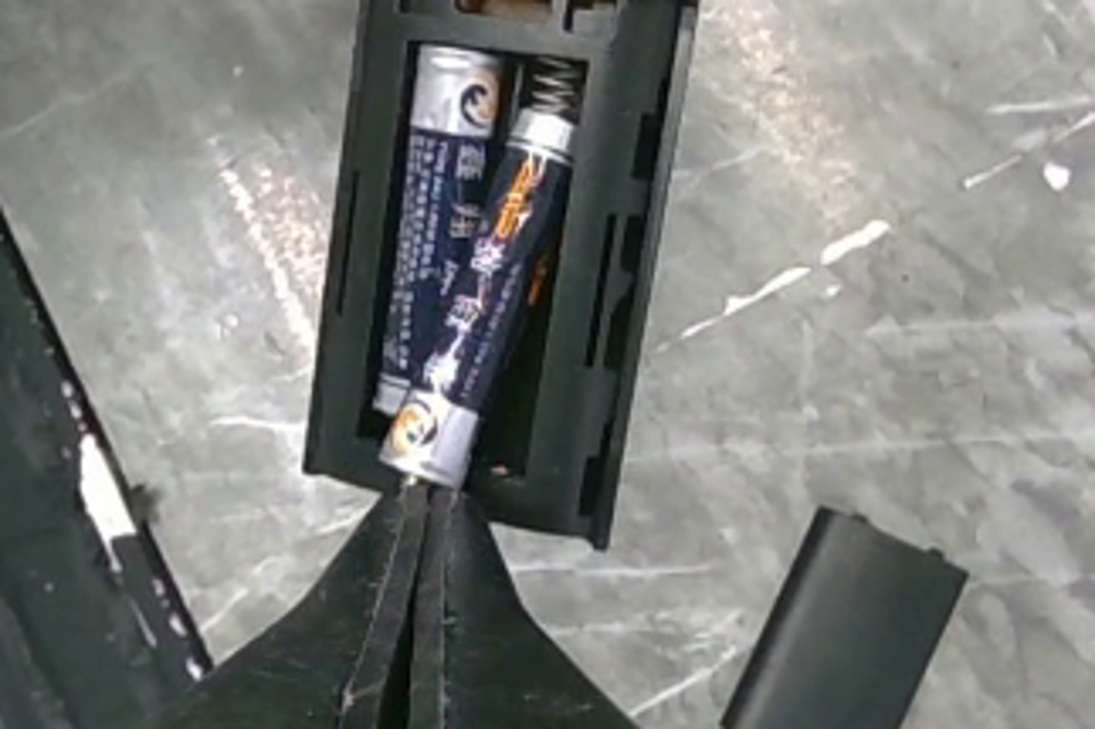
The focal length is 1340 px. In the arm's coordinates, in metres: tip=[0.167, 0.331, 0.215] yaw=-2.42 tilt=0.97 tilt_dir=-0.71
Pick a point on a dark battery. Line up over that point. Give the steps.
Dark battery: pixel (462, 86)
Spot straight below the gripper: (620, 492)
Error right in the picture ≈ 0.005 m (as if seen from straight overhead; perspective puts the point's pixel left of the landing spot)
Error up in the picture ≈ 0.048 m
Picture right, in the arm's axes = (cos(yaw), sin(yaw)) = (cos(-2.42), sin(-2.42)) = (-0.751, -0.661)
Picture up, in the arm's axes = (-sin(yaw), cos(yaw)) = (0.661, -0.751)
Move = error right · picture right + error up · picture up = 0.005 · (-0.751, -0.661) + 0.048 · (0.661, -0.751) = (0.028, -0.039) m
Goal = tip + move = (0.167, 0.331) + (0.028, -0.039) = (0.195, 0.292) m
Length of the move = √(0.028² + (-0.039)²) = 0.048 m
Lined up already (within 0.02 m)? 0.048 ≥ 0.02, so no
